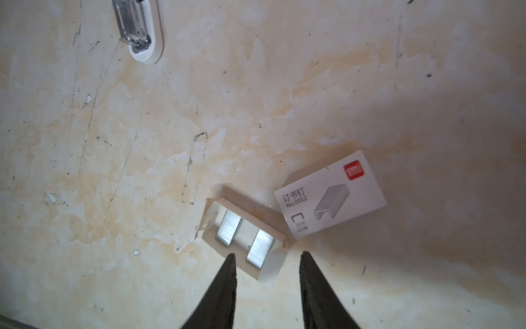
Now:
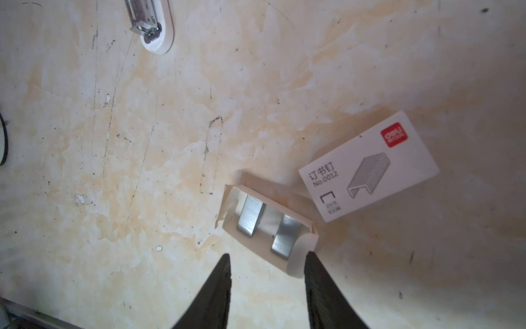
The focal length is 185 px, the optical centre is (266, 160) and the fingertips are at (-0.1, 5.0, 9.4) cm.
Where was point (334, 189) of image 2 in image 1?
[303, 211]
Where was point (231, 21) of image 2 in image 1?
[221, 45]
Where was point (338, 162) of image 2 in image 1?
[308, 188]
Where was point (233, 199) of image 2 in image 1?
[214, 211]
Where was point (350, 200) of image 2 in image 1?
[315, 222]
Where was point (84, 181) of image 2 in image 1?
[57, 180]
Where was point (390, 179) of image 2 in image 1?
[348, 207]
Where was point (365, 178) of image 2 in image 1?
[329, 203]
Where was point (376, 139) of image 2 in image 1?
[340, 172]
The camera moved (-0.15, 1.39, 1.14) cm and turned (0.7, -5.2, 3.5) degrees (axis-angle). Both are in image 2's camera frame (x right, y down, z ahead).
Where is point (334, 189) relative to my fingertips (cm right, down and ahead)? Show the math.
Same point in image 1: (303, 211)
Lens distortion: small
With the camera's turn undone = (303, 211) rotated by (-0.7, 5.2, -3.5) degrees = (324, 212)
Shift in y = 212 - 189 = 23 px
Pixels from centre = 212 - 160 = 52 px
Depth = (focal length * move down - pixels from centre * move ahead) / shift = (185 * 1.39 - 52 * 1.14) / 23 = (257.15 - 59.28) / 23 = 197.87 / 23 = 8.6 cm
Right of the camera = (x - centre x) * depth / focal length = (334 - 266) * 8.6 / 185 = 3.2 cm
Down from the camera = (y - centre y) * depth / focal length = (189 - 160) * 8.6 / 185 = 1.3 cm
Offset = (right, down, depth) - fingertips = (3.2, 1.3, 8.6) - (-0.1, 5.0, 9.4) = (3.3, -3.7, -0.8) cm
Between the fingers? no
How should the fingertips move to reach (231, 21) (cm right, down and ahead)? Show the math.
Same point in image 1: (221, 45)
Lens distortion: small
With the camera's turn undone = (221, 45) rotated by (-0.7, 5.2, -3.5) degrees = (232, 53)
Shift in y = 53 - 21 = 32 px
Pixels from centre = 53 - 160 = -107 px
Depth = (focal length * move down - pixels from centre * move ahead) / shift = (185 * 1.39 - (-107) * 1.14) / 32 = (257.15 - (-121.98)) / 32 = 379.13 / 32 = 11.8 cm
Right of the camera ~ -2.2 cm
Down from the camera ~ -8.3 cm
Offset = (right, down, depth) - fingertips = (-2.2, -8.3, 11.8) - (-0.1, 5.0, 9.4) = (-2.1, -13.3, 2.4) cm
Between the fingers? no
